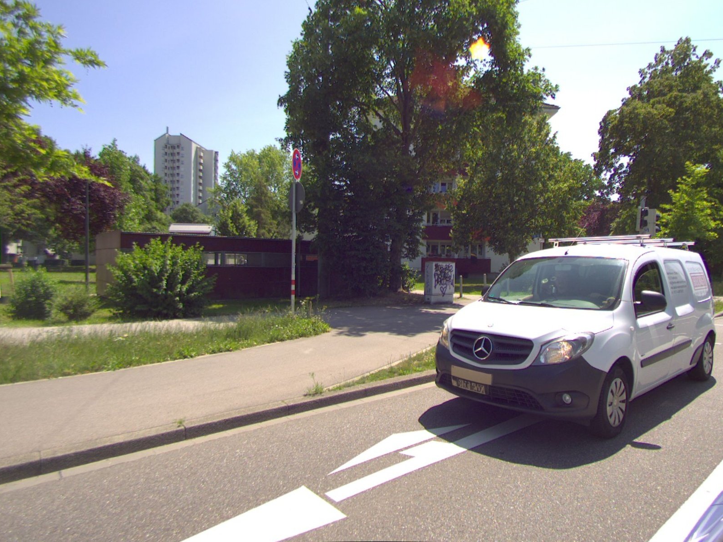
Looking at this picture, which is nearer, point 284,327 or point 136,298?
point 284,327

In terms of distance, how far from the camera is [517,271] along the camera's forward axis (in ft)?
18.4

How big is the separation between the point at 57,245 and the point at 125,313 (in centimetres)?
4210

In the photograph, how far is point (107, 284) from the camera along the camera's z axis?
10.6 m

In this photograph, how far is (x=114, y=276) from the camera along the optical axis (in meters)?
10.8

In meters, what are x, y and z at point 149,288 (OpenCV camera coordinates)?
(-4.83, 0.37, 10.47)

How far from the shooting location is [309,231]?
16537 mm

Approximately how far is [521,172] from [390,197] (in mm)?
13007

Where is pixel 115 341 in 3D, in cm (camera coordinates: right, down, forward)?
(-345, 95, 646)

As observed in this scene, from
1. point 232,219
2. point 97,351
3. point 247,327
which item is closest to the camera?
point 97,351

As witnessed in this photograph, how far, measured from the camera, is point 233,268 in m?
16.5

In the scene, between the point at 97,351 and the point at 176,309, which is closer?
the point at 97,351

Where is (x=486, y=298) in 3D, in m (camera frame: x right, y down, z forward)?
(1.52, 0.32, 5.40)

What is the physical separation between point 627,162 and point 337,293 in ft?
73.1

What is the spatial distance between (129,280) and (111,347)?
4.80 meters

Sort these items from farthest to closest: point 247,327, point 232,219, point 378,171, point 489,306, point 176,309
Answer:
point 232,219 → point 378,171 → point 176,309 → point 247,327 → point 489,306

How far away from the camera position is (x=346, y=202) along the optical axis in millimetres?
15875

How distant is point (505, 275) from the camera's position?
5.47 metres

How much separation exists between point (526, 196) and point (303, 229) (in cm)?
1404

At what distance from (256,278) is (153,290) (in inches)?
262

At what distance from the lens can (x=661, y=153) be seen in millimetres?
26342

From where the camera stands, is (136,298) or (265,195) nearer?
(136,298)

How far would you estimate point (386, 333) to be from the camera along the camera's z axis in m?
8.69
